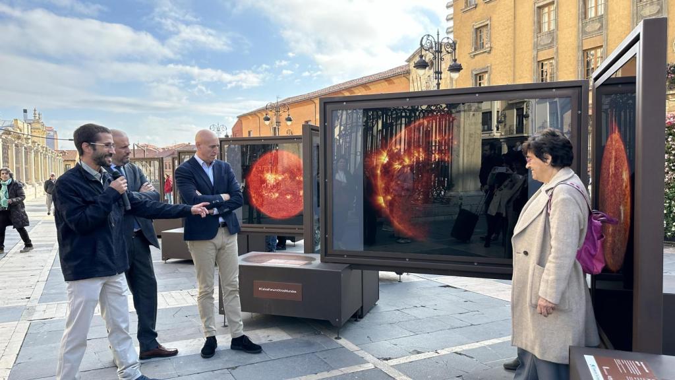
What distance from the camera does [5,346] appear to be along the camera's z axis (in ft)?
15.4

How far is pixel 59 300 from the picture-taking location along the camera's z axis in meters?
6.50

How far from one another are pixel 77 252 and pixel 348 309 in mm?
2661

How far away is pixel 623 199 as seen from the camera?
2.89 meters

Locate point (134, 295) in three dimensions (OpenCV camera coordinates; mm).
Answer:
(-1863, 969, 4383)

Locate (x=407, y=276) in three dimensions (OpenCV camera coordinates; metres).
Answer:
(1.16, 1.44, 8.01)

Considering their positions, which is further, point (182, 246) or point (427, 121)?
point (182, 246)

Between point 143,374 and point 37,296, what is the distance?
12.6 feet

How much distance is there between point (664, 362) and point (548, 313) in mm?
652

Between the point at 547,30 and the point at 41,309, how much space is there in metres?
27.2

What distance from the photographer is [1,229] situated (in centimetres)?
1088

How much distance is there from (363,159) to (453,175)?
3.06ft

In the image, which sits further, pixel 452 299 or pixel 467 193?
pixel 452 299

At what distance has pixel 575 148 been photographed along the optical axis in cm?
390

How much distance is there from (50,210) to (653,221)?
26.9 metres

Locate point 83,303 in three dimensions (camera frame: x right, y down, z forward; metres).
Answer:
(-1.76, 0.79, 3.32)

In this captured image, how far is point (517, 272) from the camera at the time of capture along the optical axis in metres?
3.18

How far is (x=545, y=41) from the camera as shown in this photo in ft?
85.9

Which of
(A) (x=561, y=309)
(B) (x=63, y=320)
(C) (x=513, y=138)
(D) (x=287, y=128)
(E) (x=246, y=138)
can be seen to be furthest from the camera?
(D) (x=287, y=128)

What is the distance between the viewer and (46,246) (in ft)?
39.7

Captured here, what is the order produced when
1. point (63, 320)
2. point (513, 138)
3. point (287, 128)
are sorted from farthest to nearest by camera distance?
point (287, 128)
point (63, 320)
point (513, 138)

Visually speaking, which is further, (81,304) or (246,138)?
(246,138)

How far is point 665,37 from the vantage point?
2.35m
